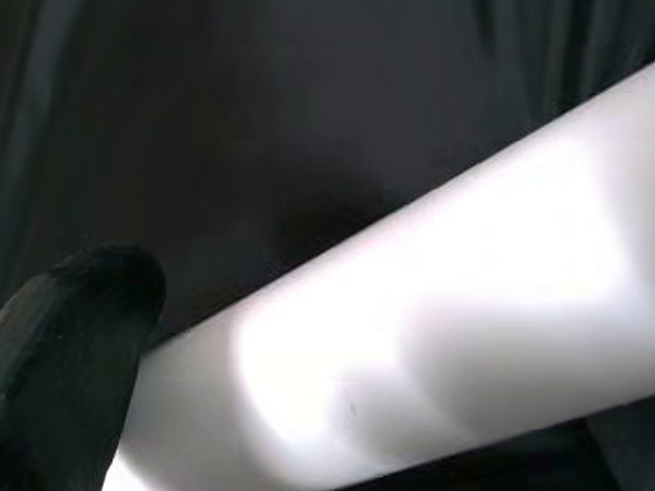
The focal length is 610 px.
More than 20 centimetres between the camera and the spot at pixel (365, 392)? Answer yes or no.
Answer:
no
